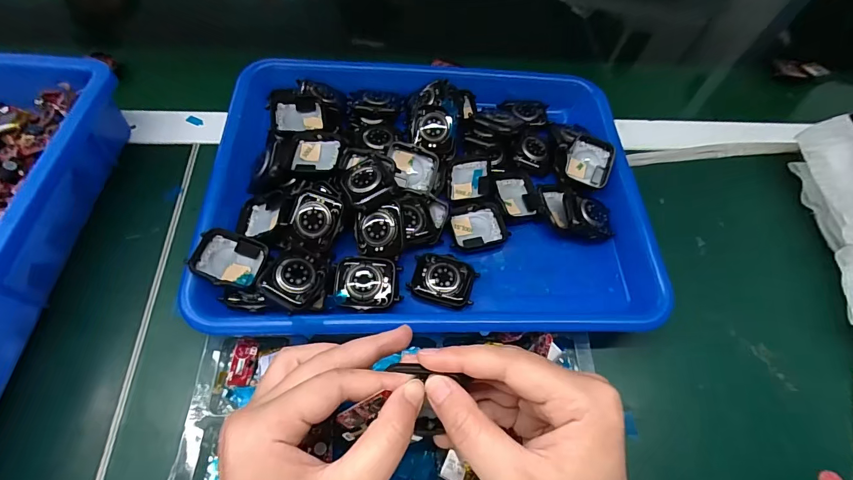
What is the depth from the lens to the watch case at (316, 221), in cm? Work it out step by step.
Edges: (315, 191), (315, 252)
Physical size parallel to the image plane ≈ 4.3 cm
Apparent size = 252 - 191 = 61 px
Focal length ≈ 400 px
Depth = focal length · physical size / apparent size = 400 · 4.3 / 61 = 28.2 cm
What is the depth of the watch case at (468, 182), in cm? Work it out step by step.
Edges: (468, 159), (468, 200)
Physical size parallel to the image plane ≈ 3.4 cm
Apparent size = 200 - 159 = 41 px
Depth = focal length · physical size / apparent size = 400 · 3.4 / 41 = 33.2 cm
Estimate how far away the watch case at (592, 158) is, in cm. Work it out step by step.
Edges: (566, 151), (611, 168)
Physical size parallel to the image plane ≈ 4.0 cm
Apparent size = √((611 - 566)² + (168 - 151)²) = 48 px
Depth = focal length · physical size / apparent size = 400 · 4.0 / 48 = 33.3 cm
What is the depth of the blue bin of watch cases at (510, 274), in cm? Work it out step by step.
Edges: (179, 283), (672, 286)
Physical size parallel to the image plane ≈ 40.3 cm
Apparent size = √((672 - 179)² + (286 - 283)²) = 493 px
Depth = focal length · physical size / apparent size = 400 · 40.3 / 493 = 32.7 cm
